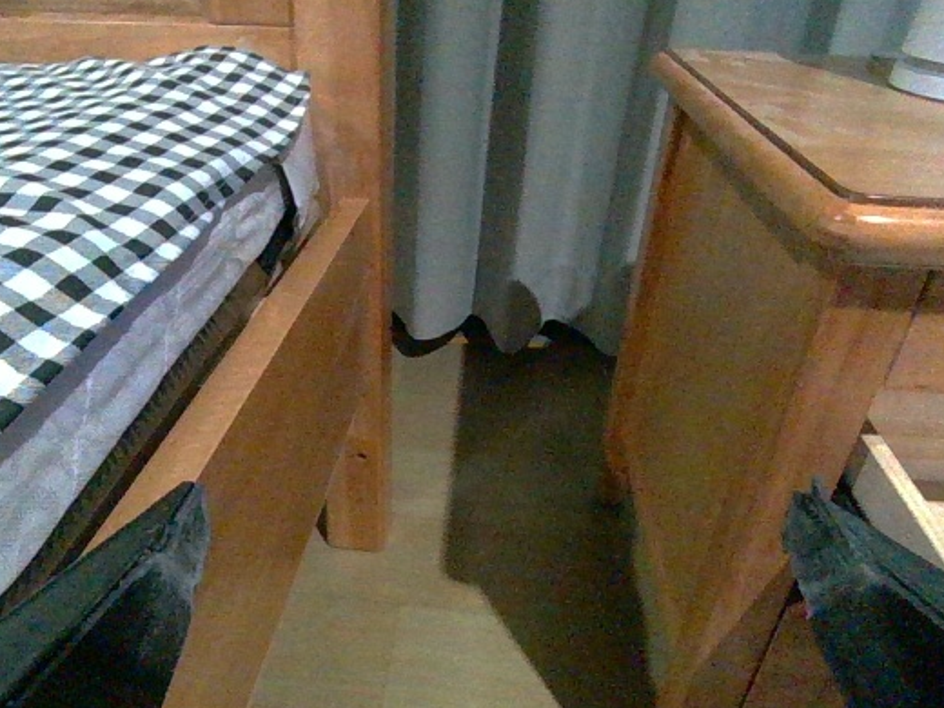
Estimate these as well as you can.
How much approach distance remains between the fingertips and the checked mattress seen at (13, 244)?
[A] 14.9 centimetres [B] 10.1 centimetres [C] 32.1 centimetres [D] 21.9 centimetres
A

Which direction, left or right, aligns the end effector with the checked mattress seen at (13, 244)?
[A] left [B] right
A

